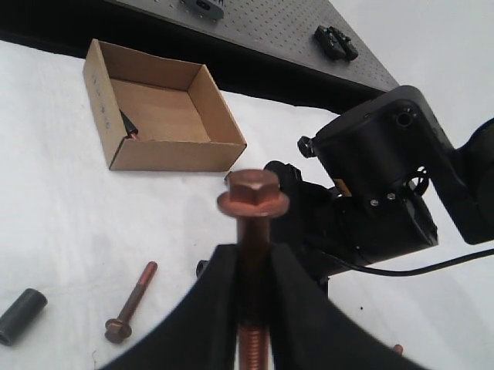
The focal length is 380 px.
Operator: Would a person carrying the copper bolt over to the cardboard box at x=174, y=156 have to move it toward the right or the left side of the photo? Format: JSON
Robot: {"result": "left"}
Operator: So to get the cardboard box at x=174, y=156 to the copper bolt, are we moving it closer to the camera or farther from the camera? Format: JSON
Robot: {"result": "closer"}
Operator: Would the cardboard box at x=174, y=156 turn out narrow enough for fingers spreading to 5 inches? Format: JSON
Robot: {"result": false}
